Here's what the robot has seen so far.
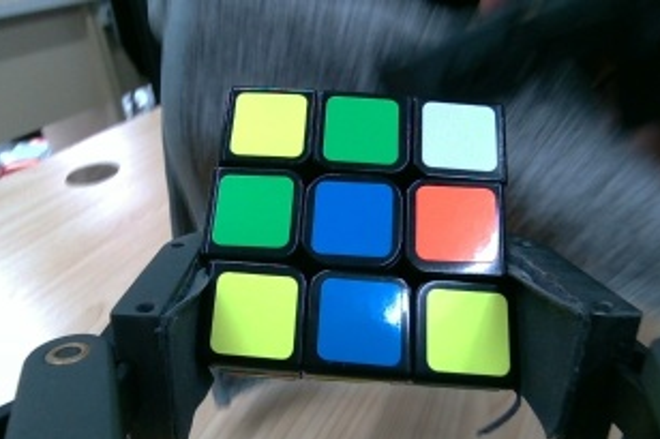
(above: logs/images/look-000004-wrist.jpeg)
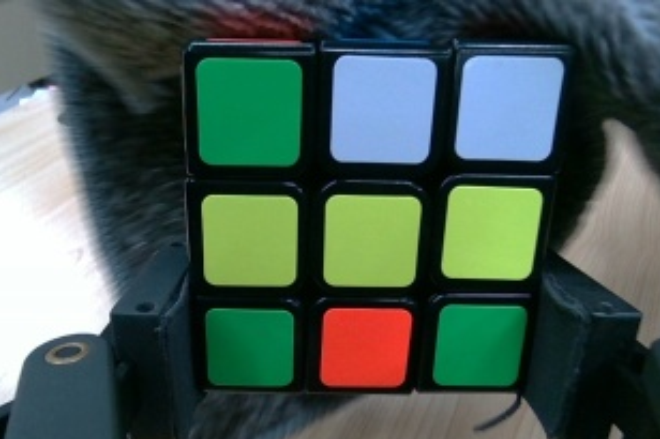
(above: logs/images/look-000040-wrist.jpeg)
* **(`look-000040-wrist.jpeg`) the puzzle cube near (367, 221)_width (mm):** 61
